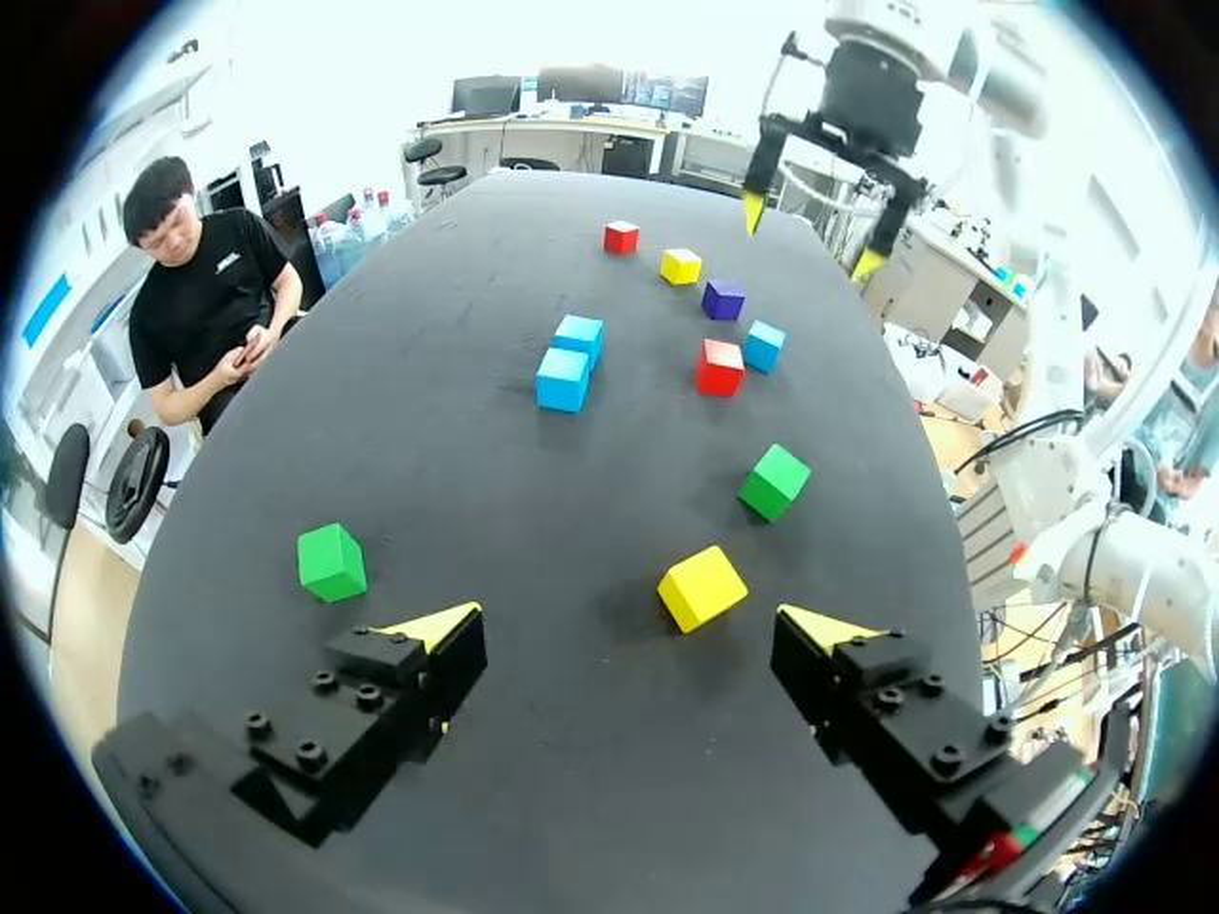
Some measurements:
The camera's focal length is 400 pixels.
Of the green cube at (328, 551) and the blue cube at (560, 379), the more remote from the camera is the blue cube.
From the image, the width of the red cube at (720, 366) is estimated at 36 mm.
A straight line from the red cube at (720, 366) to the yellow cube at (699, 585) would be 168 mm long.
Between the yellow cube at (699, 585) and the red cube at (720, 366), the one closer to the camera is the yellow cube.
